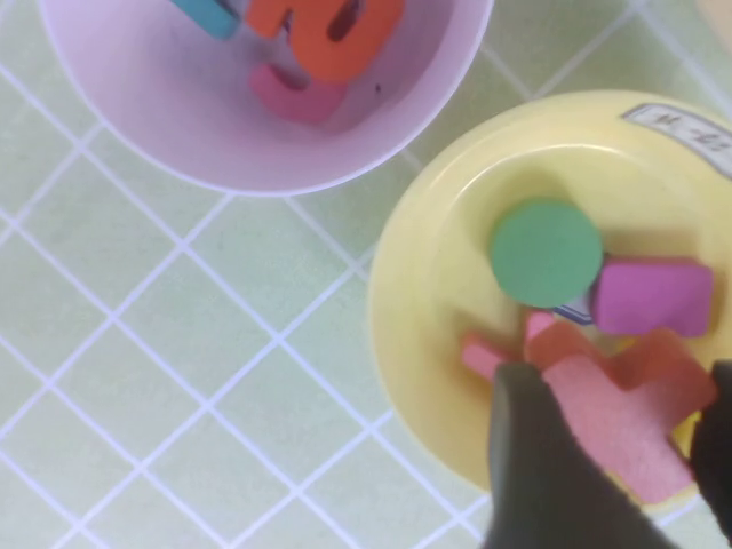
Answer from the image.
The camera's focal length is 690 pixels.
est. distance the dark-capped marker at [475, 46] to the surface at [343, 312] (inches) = can't see any dark-capped marker
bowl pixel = [424, 287]
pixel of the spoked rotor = no spoked rotor visible
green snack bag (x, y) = not in this picture
